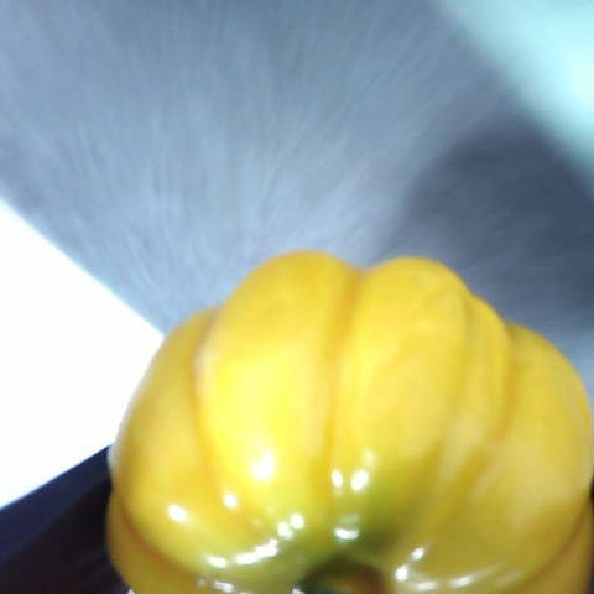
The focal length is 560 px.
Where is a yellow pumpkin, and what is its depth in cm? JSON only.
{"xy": [344, 430], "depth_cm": 7.2}
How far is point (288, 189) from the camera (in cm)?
18.2
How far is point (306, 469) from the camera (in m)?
0.07
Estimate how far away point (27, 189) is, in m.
0.20
